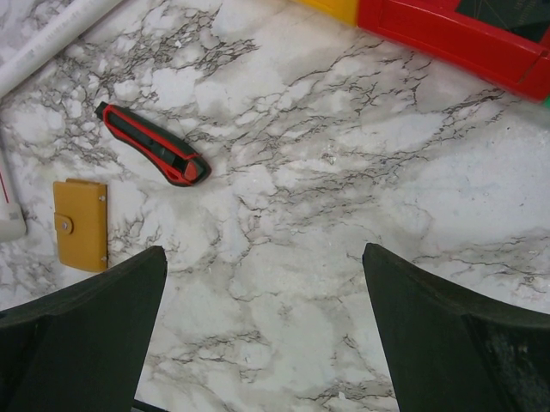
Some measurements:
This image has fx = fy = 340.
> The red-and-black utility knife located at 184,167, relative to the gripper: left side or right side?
left
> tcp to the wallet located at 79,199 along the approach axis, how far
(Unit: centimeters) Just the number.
17.9
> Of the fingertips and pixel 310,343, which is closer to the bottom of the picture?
pixel 310,343
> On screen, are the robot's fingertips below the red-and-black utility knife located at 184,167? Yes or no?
yes
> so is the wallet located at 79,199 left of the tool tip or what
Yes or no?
yes
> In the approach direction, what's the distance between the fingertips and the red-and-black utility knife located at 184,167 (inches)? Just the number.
6.1
